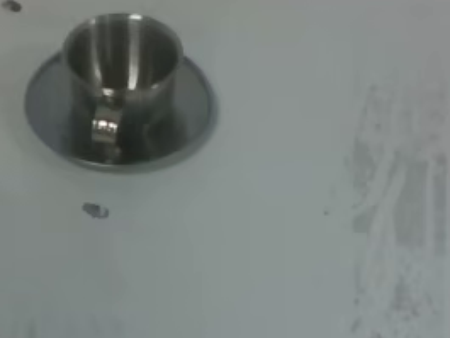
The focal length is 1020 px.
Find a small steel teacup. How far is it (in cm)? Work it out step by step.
Location: (121, 58)
Edge pixels: (74, 95), (180, 47)
Span in pixels = sqrt((180 - 74)^2 + (95 - 47)^2) = 116 px
Actual span: about 5.8 cm
Depth = focal length * actual span / span in pixels = 1020 * 5.8 / 116 = 51.0 cm
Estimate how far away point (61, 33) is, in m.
0.563
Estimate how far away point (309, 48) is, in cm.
55.9
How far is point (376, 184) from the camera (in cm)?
49.4
